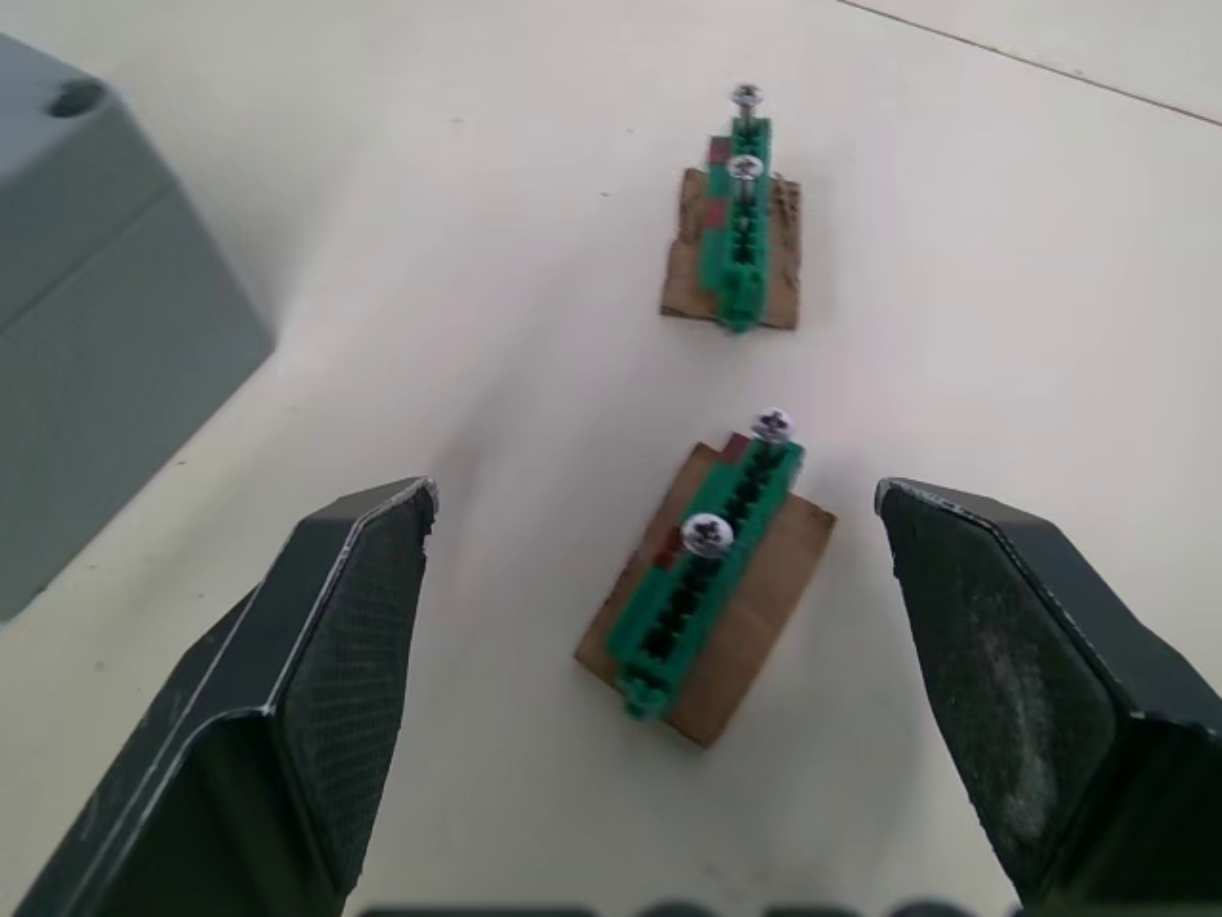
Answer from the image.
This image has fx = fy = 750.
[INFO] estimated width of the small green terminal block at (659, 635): 0.5 inches.
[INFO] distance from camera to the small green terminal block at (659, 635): 4.3 inches.
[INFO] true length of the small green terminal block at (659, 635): 1.9 inches.
